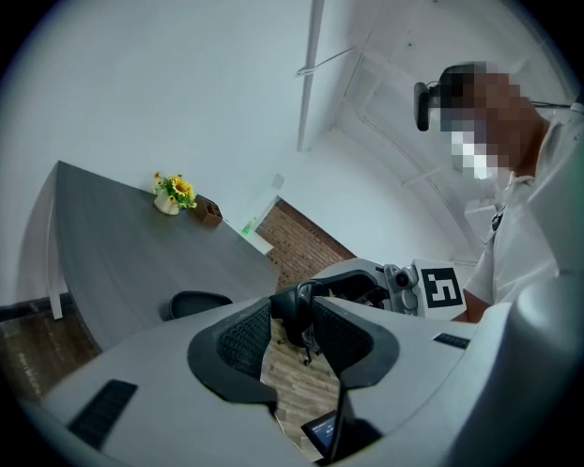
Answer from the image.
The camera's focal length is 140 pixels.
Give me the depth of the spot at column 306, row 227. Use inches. Depth: 86.0 in.
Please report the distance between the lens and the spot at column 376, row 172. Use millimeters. 2038 mm.
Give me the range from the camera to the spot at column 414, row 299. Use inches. Somewhere near 5.4 in.
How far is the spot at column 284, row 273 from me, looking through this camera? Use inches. About 85.7 in from the camera.
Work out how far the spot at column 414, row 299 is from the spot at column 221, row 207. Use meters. That's roughly 1.382 m.
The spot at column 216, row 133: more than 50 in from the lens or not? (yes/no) no
